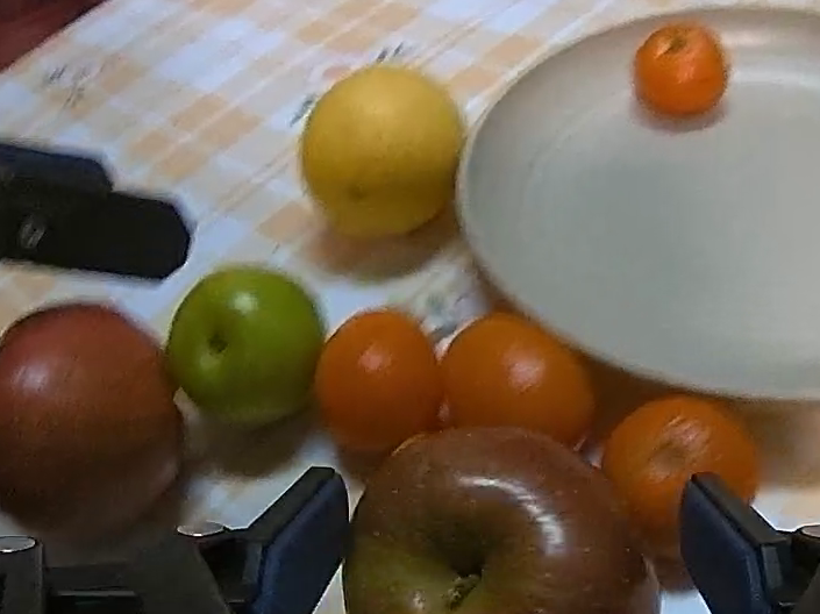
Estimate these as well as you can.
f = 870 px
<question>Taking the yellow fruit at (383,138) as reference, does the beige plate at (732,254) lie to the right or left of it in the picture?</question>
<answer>Right.</answer>
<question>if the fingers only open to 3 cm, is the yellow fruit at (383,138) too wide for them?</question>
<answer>Yep.</answer>
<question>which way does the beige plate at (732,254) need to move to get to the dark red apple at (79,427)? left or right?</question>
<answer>Left.</answer>
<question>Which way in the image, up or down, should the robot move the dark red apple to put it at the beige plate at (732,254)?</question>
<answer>Up.</answer>
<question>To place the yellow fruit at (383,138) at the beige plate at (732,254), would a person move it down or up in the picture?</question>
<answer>Down.</answer>
